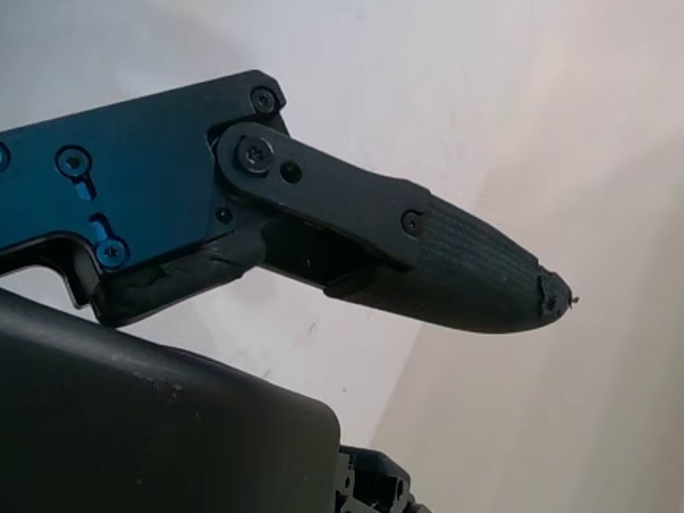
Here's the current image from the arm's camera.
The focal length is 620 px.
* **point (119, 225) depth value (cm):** 7.5
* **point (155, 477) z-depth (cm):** 6.4
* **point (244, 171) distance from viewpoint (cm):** 8.3
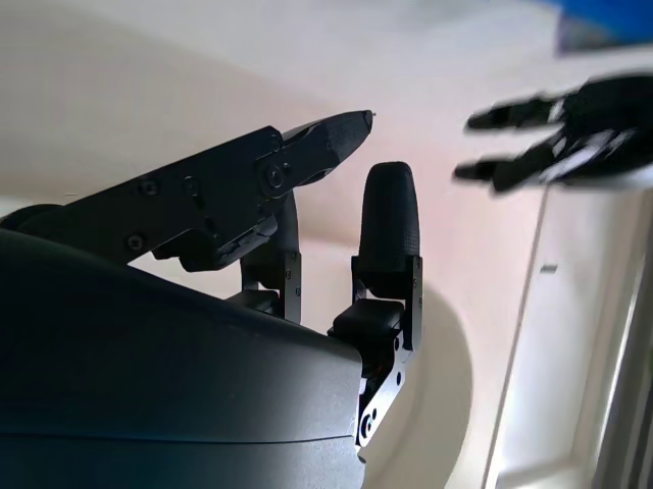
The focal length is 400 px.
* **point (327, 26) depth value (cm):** 39.3
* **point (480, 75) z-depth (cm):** 45.3
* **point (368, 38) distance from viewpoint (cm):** 40.1
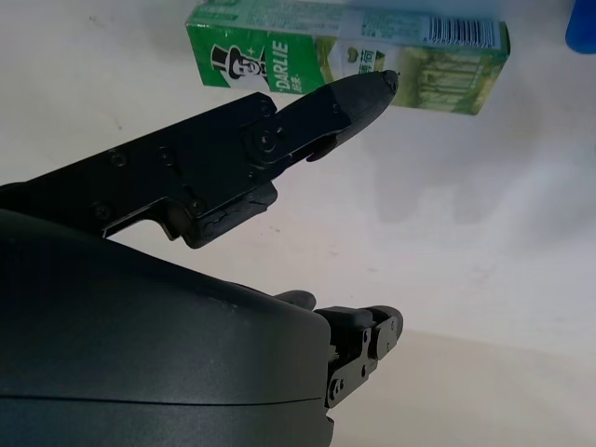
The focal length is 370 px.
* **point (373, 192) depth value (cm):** 28.6
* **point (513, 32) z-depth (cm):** 17.3
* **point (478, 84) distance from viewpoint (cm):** 16.0
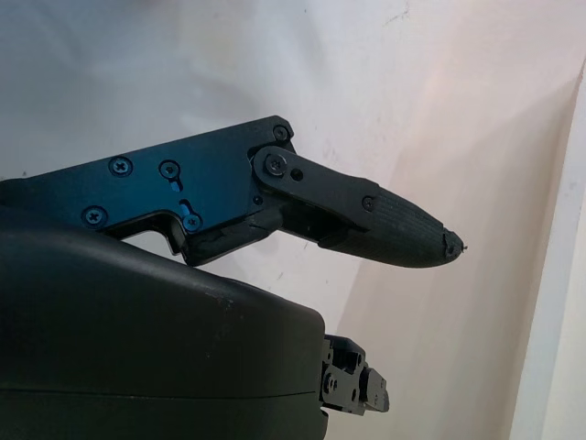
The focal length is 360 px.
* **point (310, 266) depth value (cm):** 42.8
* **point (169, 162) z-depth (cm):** 7.6
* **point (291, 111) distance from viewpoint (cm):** 33.8
